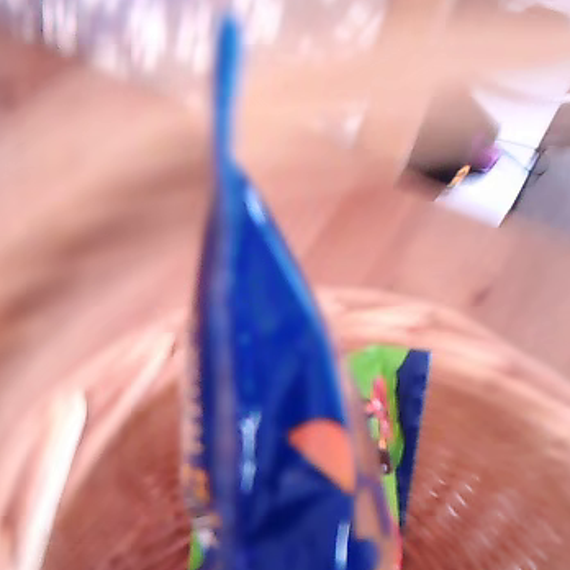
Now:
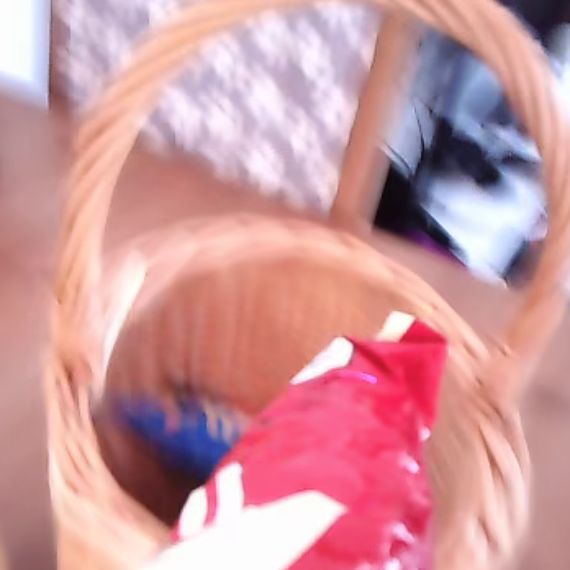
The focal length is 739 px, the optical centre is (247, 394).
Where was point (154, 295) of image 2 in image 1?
[106, 441]
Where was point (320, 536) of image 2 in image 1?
moved
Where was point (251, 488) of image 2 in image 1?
moved
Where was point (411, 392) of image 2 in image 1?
moved
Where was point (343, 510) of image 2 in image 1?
moved
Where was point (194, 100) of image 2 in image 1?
out of view
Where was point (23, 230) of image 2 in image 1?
out of view
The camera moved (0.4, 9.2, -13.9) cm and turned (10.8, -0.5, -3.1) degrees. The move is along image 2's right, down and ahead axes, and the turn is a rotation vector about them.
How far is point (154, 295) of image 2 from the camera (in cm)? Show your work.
Same point in image 1: (106, 441)
Lens distortion: small
Without the rotation = (106, 441) rotated by (-10.8, 0.5, 3.1) degrees = (102, 576)
Shift in y = 576 − 295 = 281 px
Pixels from centre = 576 − 394 = 182 px
Depth = (focal length × move down − pixels from centre × move ahead) ÷ shift = (739 × 9.2 − 182 × (-13.9)) ÷ 281 = (6798.8 − (-2529.8)) ÷ 281 = 9328.6 ÷ 281 = 33.2 cm
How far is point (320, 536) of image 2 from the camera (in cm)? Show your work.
Same point in image 1: it moved, so can't triangulate
Depth by eye ≈ 7.5 cm
